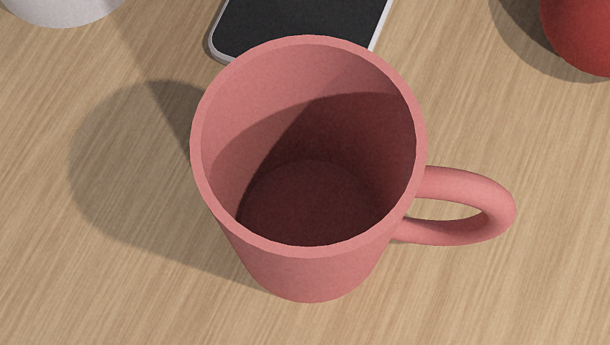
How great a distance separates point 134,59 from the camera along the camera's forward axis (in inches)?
12.09

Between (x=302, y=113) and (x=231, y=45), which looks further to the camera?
(x=231, y=45)

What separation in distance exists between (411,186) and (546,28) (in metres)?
0.149

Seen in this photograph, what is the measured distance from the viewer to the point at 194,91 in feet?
0.990

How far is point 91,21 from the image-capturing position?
0.313 m

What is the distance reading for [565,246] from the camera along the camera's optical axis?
10.95 inches

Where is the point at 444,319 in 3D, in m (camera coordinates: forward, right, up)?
(0.269, 0.058, -0.061)

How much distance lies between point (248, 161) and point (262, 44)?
0.073m

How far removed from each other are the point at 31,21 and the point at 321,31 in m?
0.140

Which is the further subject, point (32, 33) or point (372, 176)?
point (32, 33)

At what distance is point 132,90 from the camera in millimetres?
302

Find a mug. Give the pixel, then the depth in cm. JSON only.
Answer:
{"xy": [325, 167], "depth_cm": 28.6}

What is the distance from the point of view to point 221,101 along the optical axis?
0.624 feet

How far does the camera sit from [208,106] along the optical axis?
0.594 ft

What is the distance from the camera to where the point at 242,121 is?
0.217 m

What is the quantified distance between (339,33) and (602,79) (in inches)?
4.88

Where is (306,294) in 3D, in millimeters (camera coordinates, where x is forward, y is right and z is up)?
(242, 0, -46)

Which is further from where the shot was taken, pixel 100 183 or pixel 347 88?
pixel 100 183
